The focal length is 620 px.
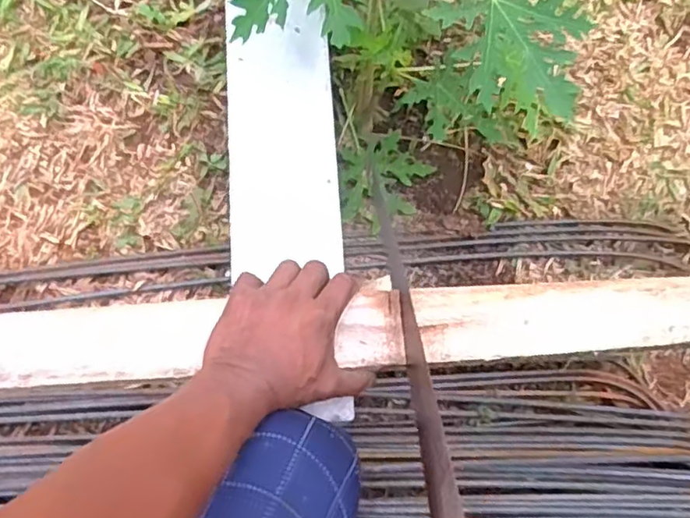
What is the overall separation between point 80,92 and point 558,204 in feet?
2.21

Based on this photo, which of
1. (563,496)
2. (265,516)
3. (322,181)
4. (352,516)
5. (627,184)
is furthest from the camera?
(627,184)

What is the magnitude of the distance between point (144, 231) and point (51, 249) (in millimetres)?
114

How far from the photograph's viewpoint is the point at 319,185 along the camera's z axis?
596mm

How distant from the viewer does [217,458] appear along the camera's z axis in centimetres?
36.8

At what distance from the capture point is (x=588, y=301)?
21.10 inches

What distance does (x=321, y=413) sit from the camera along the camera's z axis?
52.6 cm

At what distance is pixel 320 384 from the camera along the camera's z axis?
0.48 m

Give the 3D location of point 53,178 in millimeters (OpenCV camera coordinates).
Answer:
(-381, -105, 825)

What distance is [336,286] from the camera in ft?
1.63

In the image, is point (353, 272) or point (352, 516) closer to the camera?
point (352, 516)

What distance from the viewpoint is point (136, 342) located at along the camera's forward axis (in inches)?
19.46

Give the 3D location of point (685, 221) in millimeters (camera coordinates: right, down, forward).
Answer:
(481, -52, 870)

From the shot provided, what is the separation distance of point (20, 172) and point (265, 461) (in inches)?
23.75

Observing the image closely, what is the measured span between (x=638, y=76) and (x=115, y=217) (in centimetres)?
77.3

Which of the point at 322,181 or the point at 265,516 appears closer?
the point at 265,516

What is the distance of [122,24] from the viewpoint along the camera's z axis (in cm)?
89.4

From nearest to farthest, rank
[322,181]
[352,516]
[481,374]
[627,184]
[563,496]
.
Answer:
[352,516] → [322,181] → [563,496] → [481,374] → [627,184]

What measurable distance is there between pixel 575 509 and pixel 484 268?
30.2cm

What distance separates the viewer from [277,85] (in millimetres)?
623

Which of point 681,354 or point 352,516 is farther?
point 681,354

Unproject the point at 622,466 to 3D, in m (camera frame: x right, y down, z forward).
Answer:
(0.303, 0.226, 0.675)

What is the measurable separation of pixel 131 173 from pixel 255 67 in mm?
285
